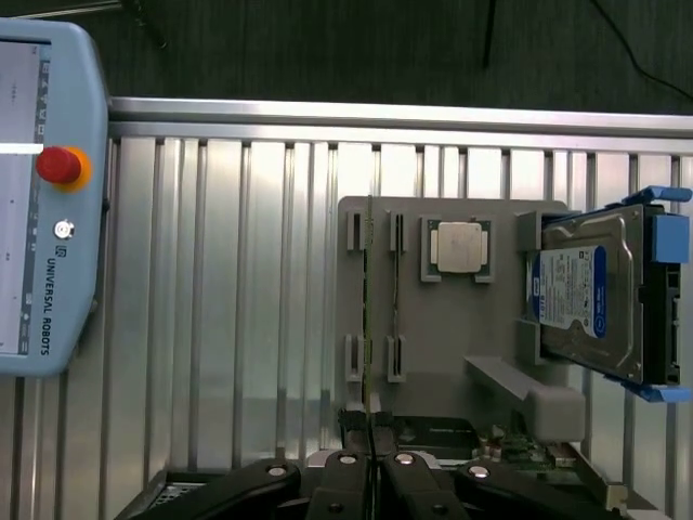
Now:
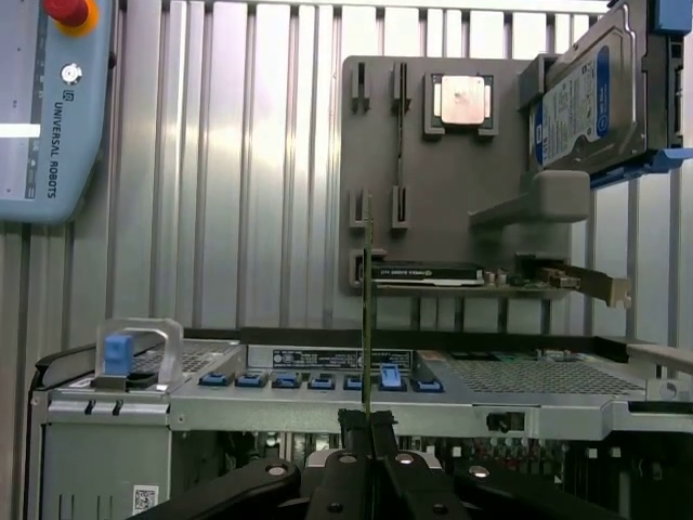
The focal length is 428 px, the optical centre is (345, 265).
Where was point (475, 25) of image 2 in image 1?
[473, 161]
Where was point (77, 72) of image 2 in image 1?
[69, 227]
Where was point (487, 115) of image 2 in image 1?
[484, 262]
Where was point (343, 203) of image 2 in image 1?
[339, 350]
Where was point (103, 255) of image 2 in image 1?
[97, 397]
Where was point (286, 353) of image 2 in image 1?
hidden
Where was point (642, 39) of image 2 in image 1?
[639, 266]
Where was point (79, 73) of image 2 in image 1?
[72, 228]
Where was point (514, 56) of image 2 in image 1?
[512, 195]
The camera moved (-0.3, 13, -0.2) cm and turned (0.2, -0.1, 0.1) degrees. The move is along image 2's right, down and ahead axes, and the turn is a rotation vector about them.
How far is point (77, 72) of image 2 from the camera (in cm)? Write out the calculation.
Match in image 1: (69, 227)
Lens distortion: small
Without the rotation = (69, 227) rotated by (-0.2, 0.1, -0.1) degrees = (70, 229)
Shift in y = 229 − 72 = 157 px
Pixels from centre = 229 − 265 = -36 px
Depth = (focal length × move down − pixels from centre × move ahead) / shift = (428 × 13 − (-36) × (-0.2)) / 157 = (5564 − 7.2) / 157 = 5556.8 / 157 = 35.4 cm
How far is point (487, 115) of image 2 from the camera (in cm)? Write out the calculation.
Match in image 1: (484, 262)
Lens distortion: small
Without the rotation = (484, 262) rotated by (-0.2, 0.1, -0.1) degrees = (485, 263)
Shift in y = 263 − 115 = 148 px
Pixels from centre = 263 − 265 = -2 px
Depth = (focal length × move down − pixels from centre × move ahead) / shift = (428 × 13 − (-2) × (-0.2)) / 148 = (5564 − 0.4) / 148 = 5563.6 / 148 = 37.6 cm
